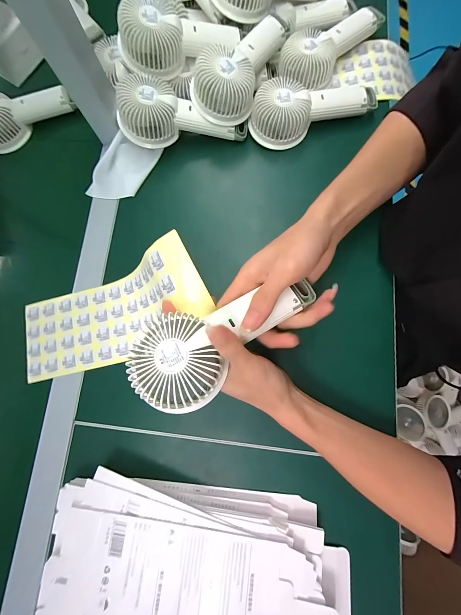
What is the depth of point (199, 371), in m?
0.209
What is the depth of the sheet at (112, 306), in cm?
30.5
